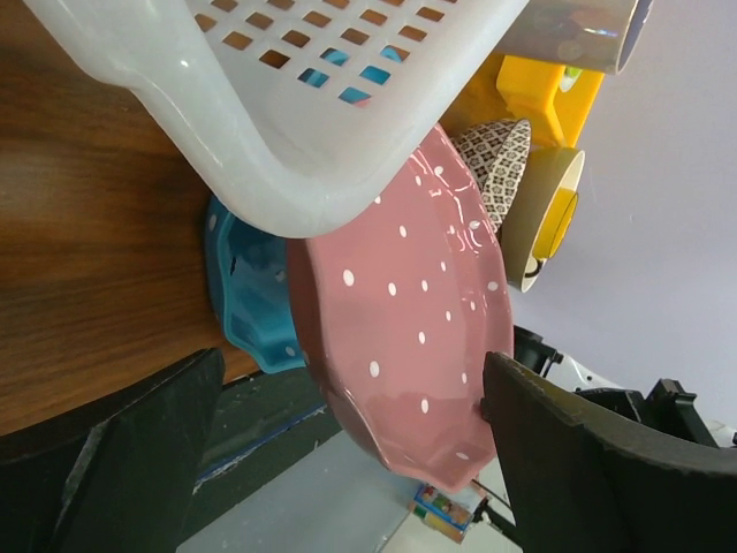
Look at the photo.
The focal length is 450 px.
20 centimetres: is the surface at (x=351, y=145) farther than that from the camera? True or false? false
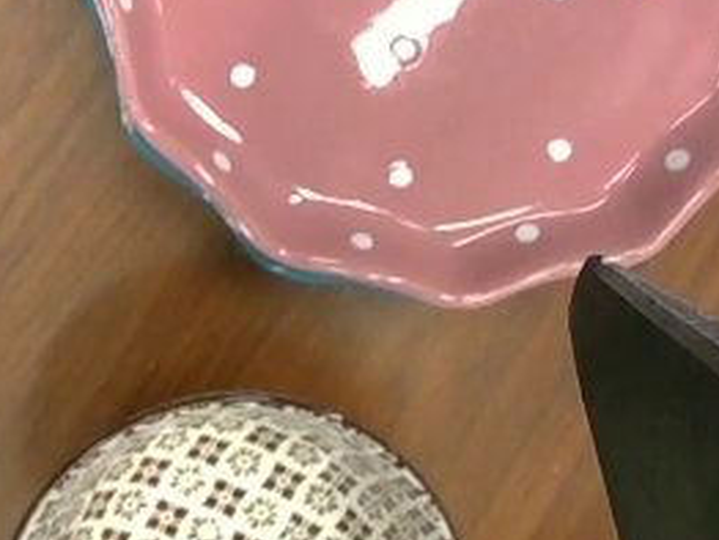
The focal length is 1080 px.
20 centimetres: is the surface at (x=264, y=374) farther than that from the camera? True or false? true
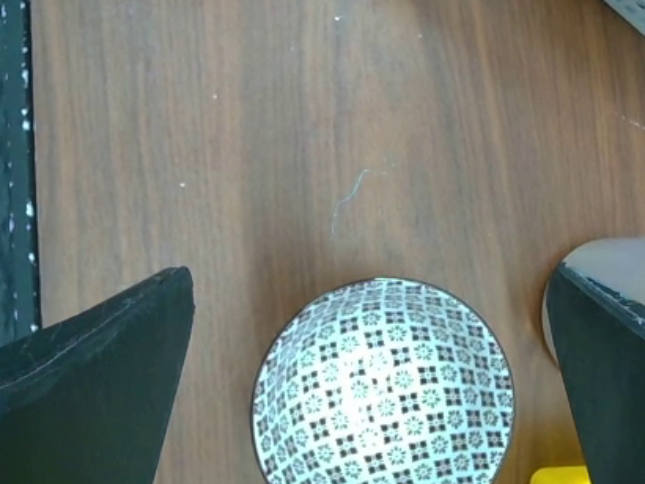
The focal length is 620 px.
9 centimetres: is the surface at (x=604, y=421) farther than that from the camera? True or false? true
